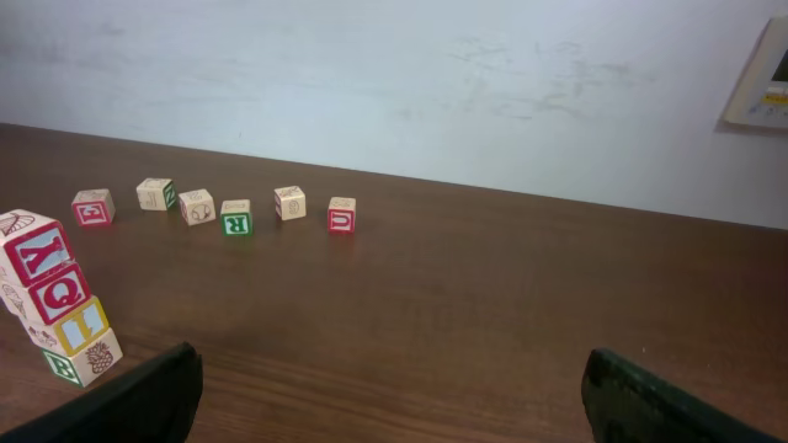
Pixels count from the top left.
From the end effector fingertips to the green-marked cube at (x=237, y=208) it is 392 mm.
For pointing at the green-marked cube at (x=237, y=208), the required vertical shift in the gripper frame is down.
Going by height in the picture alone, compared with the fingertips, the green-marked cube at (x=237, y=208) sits higher.
